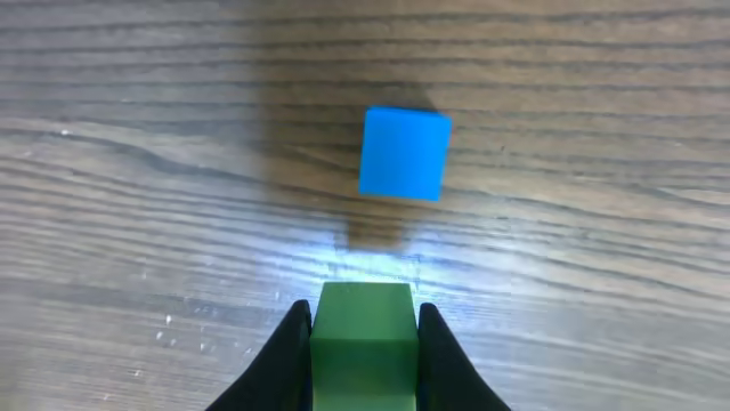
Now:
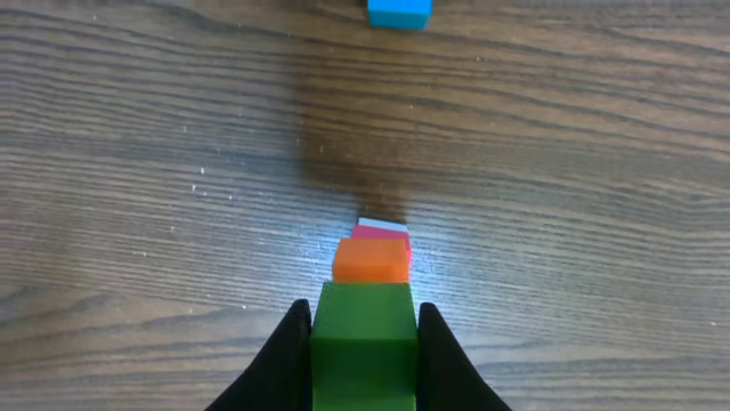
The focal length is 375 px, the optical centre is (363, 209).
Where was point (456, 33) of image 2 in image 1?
[468, 184]
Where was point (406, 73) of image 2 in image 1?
[406, 227]
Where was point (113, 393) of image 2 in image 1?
out of view
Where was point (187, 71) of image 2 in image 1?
[143, 214]
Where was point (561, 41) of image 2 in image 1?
[596, 198]
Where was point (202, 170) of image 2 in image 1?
[167, 318]
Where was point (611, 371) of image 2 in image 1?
out of view
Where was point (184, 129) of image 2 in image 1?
[143, 275]
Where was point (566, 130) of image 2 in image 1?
[593, 293]
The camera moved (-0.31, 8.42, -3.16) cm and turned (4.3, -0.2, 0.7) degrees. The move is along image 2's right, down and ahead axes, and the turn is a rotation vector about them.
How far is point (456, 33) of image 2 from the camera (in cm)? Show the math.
In image 1: (468, 184)
Lens distortion: small
Without the rotation = (468, 184) rotated by (-4.3, 0.2, -0.7) degrees = (469, 211)
Parallax in y = 211 - 33 = 178 px
Pixels from centre = 211 - 209 = 2 px
Depth = (focal length * move down - pixels from centre * move ahead) / parallax = (375 * 8.42 - 2 * (-3.16)) / 178 = (3157.5 - (-6.32)) / 178 = 3163.82 / 178 = 17.8 cm
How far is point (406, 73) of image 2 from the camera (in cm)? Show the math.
In image 1: (406, 227)
Lens distortion: small
Without the rotation = (406, 227) rotated by (-4.3, 0.2, -0.7) degrees = (408, 255)
Parallax in y = 255 - 73 = 182 px
Pixels from centre = 255 - 209 = 46 px
Depth = (focal length * move down - pixels from centre * move ahead) / parallax = (375 * 8.42 - 46 * (-3.16)) / 182 = (3157.5 - (-145.36)) / 182 = 3302.86 / 182 = 18.1 cm
